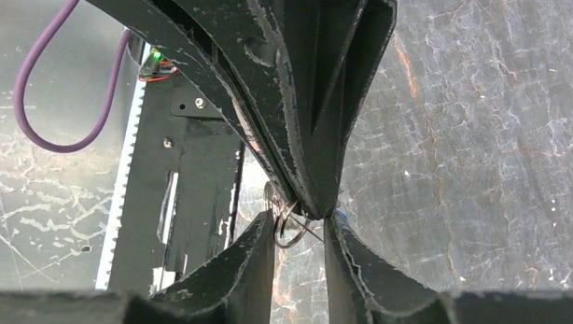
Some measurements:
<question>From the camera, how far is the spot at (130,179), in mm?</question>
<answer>Approximately 418mm.</answer>
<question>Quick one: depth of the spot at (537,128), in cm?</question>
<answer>Approximately 36.8cm.</answer>
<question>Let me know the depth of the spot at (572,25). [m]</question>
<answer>Approximately 0.388m.</answer>
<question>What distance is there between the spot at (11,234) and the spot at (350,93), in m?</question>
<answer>Approximately 0.427m.</answer>
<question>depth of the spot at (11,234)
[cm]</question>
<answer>Approximately 42.5cm.</answer>
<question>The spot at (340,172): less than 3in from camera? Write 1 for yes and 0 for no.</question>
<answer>0</answer>
